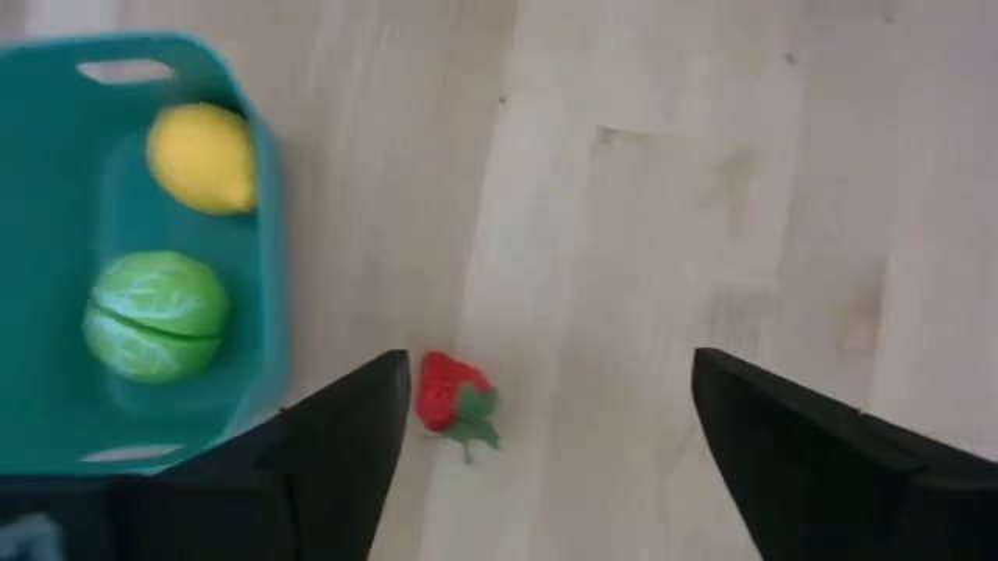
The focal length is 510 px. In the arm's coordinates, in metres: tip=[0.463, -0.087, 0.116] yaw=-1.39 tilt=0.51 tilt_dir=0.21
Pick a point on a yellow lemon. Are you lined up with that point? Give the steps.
Yellow lemon: at (198, 150)
Going straight down, the gripper lands at: (531, 366)
Error right in the picture ≈ -0.130 m
Error up in the picture ≈ 0.083 m
Picture right, in the arm's axes = (cos(yaw), sin(yaw)) = (cos(-1.39), sin(-1.39)) = (0.180, -0.984)
Picture up, in the arm's axes = (-sin(yaw), cos(yaw)) = (0.984, 0.180)
Move = error right × picture right + error up × picture up = -0.130 × (0.180, -0.984) + 0.083 × (0.984, 0.180) = (0.058, 0.143) m
Target = tip + move = (0.463, -0.087) + (0.058, 0.143) = (0.521, 0.056) m
Distance to move = √(0.058² + 0.143²) = 0.154 m
Lined up (within 0.02 m)? 0.154 ≥ 0.02, so no
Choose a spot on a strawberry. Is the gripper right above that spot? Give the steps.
Strawberry: at (456, 396)
Going straight down, the gripper lands at: (531, 366)
Error right in the picture ≈ -0.031 m
Error up in the picture ≈ -0.013 m
Picture right, in the arm's axes = (cos(yaw), sin(yaw)) = (cos(-1.39), sin(-1.39)) = (0.180, -0.984)
Picture up, in the arm's axes = (-sin(yaw), cos(yaw)) = (0.984, 0.180)
Move = error right × picture right + error up × picture up = -0.031 × (0.180, -0.984) + (-0.013) × (0.984, 0.180) = (-0.018, 0.028) m
Target = tip + move = (0.463, -0.087) + (-0.018, 0.028) = (0.445, -0.059) m
Distance to move = √((-0.018)² + 0.028²) = 0.033 m
Lined up (within 0.02 m)? 0.033 ≥ 0.02, so no
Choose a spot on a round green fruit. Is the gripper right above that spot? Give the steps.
Round green fruit: at (158, 309)
Going straight down, the gripper lands at: (531, 366)
Error right in the picture ≈ -0.141 m
Error up in the picture ≈ 0.021 m
Picture right, in the arm's axes = (cos(yaw), sin(yaw)) = (cos(-1.39), sin(-1.39)) = (0.180, -0.984)
Picture up, in the arm's axes = (-sin(yaw), cos(yaw)) = (0.984, 0.180)
Move = error right × picture right + error up × picture up = -0.141 × (0.180, -0.984) + 0.021 × (0.984, 0.180) = (-0.005, 0.143) m
Target = tip + move = (0.463, -0.087) + (-0.005, 0.143) = (0.458, 0.056) m
Distance to move = √((-0.005)² + 0.143²) = 0.143 m
Lined up (within 0.02 m)? 0.143 ≥ 0.02, so no
